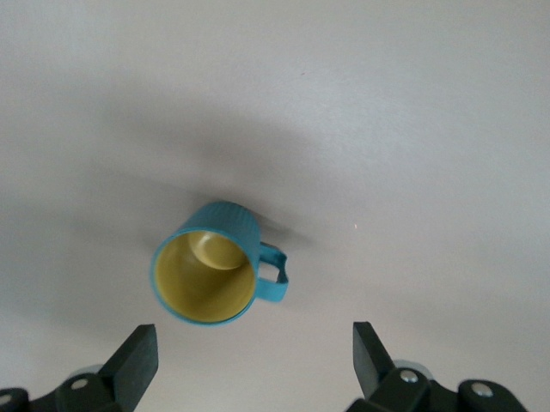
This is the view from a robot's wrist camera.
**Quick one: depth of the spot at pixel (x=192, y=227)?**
9.7in

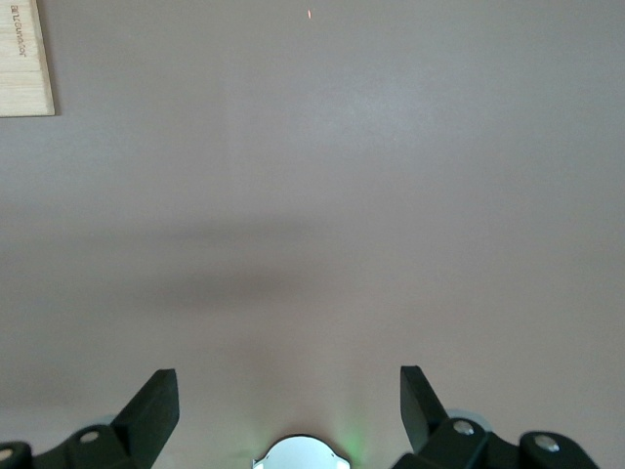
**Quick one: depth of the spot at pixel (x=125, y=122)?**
23.7in

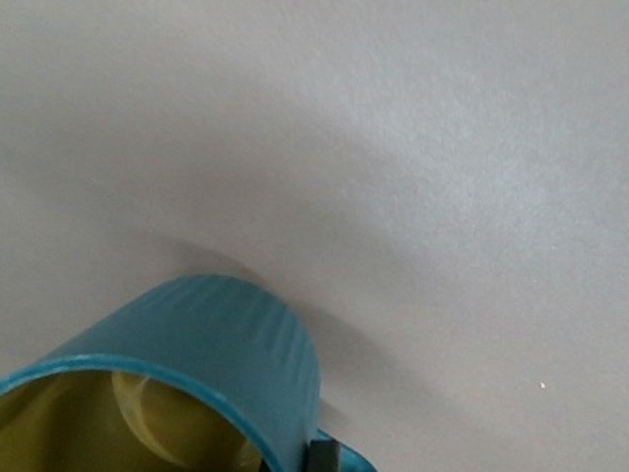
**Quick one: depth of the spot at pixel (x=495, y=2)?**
8.6in

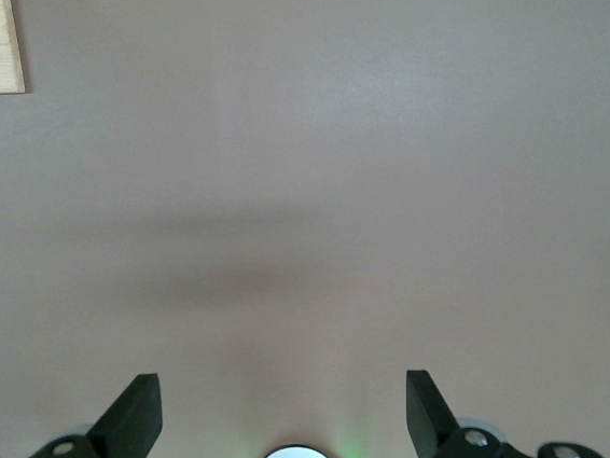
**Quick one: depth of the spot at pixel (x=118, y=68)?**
23.5in

